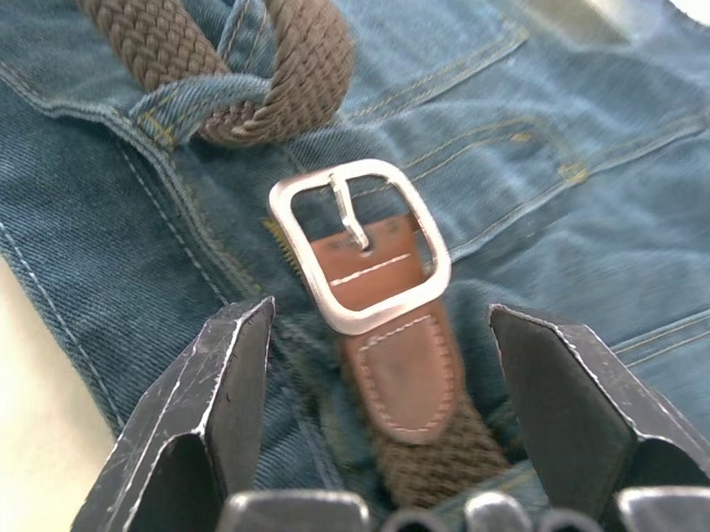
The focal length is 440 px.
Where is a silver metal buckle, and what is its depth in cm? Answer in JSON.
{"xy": [348, 321], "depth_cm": 11.0}
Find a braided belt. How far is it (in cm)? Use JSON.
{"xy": [153, 36], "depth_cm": 12.9}
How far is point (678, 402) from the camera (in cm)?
16.0
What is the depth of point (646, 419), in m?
0.061
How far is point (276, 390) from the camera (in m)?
0.114
